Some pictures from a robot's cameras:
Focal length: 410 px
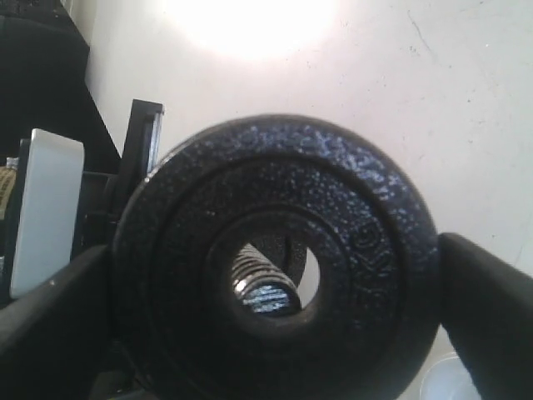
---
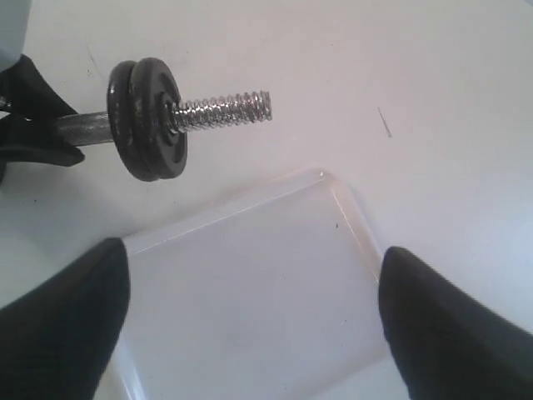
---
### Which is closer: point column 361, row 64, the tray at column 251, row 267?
Between point column 361, row 64 and the tray at column 251, row 267, the one more in the foreground is the tray at column 251, row 267.

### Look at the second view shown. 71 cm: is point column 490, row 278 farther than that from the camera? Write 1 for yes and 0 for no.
0

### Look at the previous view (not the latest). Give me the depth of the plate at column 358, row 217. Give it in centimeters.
From where the picture was taken, the plate at column 358, row 217 is about 10 cm away.

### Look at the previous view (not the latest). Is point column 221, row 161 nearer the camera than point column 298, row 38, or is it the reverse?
Point column 221, row 161 and point column 298, row 38 differ in depth, and the closer of them is point column 221, row 161.

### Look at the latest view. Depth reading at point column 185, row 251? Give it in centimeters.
The depth of point column 185, row 251 is 41 cm.

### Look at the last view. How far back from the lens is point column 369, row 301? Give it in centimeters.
Point column 369, row 301 lies at roughly 42 cm from the camera.

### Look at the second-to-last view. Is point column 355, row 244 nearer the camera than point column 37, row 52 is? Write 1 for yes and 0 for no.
1

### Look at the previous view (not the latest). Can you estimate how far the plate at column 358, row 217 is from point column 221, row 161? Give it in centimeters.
The straight-line distance between point column 221, row 161 and the plate at column 358, row 217 is 3 cm.

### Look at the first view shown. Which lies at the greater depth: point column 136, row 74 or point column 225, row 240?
Checking point column 136, row 74 against point column 225, row 240, the farther from the camera turns out to be point column 136, row 74.

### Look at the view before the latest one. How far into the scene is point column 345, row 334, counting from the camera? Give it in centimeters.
The depth of point column 345, row 334 is 10 cm.

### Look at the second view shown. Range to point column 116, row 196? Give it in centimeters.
The distance from the camera to point column 116, row 196 comes out to 42 cm.

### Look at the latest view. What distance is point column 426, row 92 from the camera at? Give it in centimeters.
The distance from the camera to point column 426, row 92 is 52 cm.

